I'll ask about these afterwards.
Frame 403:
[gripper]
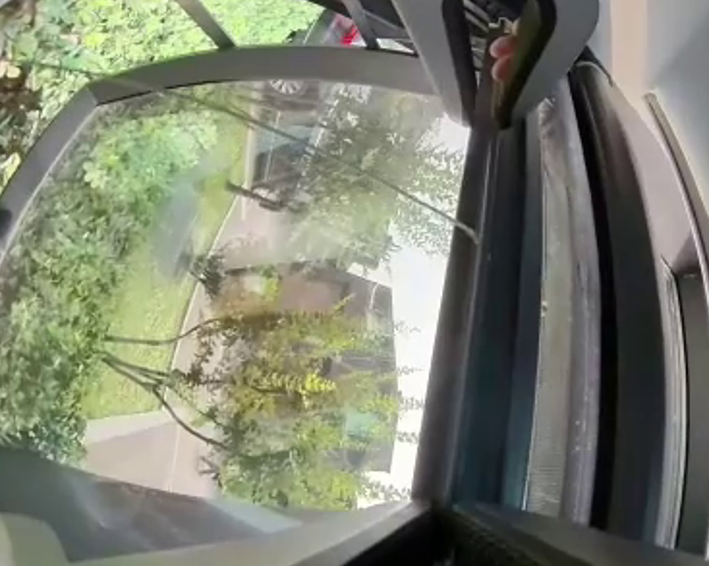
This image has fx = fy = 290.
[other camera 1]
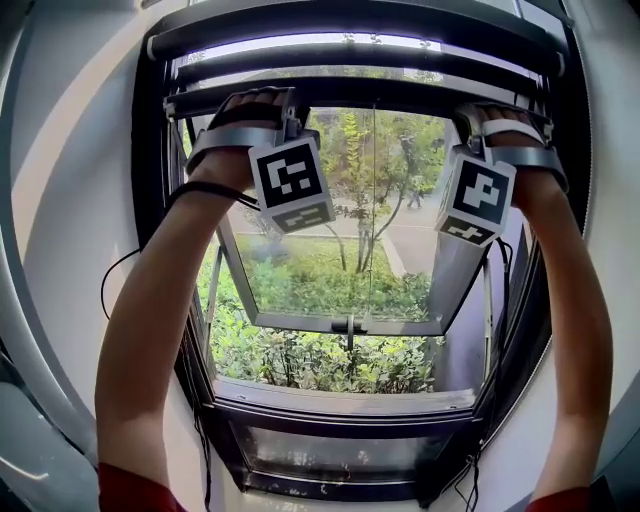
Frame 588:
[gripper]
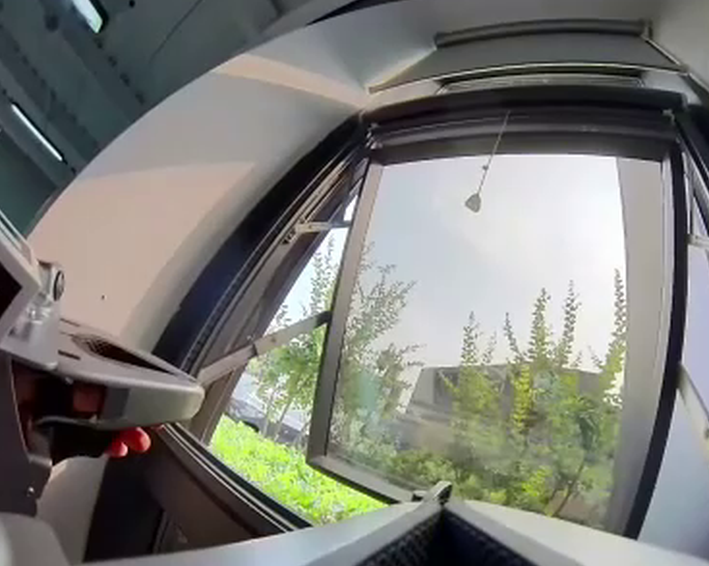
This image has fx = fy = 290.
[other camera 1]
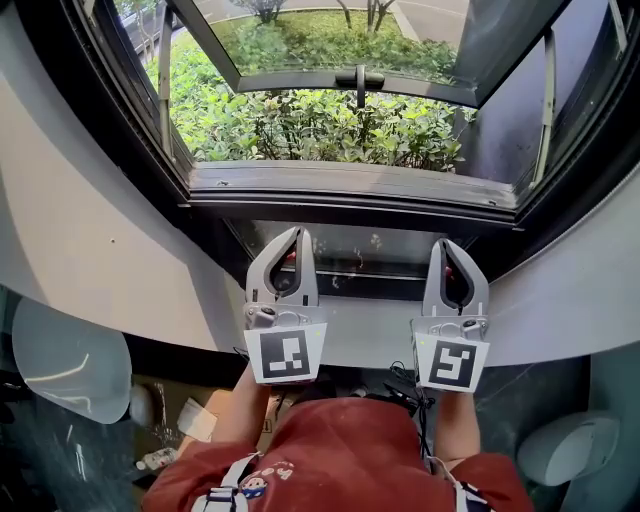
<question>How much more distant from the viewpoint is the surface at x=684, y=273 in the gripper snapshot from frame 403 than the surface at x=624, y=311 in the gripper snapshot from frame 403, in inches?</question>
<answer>About 12.9 inches</answer>
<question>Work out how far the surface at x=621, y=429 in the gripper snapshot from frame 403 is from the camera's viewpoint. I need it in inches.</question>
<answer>About 4.1 inches</answer>
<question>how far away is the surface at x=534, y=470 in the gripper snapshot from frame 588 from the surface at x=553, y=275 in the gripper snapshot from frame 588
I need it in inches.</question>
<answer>About 14.1 inches</answer>
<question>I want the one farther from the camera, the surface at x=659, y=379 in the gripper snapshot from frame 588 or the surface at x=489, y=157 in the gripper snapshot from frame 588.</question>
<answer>The surface at x=489, y=157 in the gripper snapshot from frame 588</answer>
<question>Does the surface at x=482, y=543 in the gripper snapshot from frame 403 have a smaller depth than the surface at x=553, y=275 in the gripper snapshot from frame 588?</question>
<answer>Yes</answer>
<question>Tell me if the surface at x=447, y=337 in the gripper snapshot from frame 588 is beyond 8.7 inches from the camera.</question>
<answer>Yes</answer>
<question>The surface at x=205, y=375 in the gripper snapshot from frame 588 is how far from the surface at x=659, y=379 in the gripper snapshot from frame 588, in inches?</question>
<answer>About 28.1 inches</answer>
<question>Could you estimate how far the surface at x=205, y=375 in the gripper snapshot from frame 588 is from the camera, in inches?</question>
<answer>About 18.1 inches</answer>
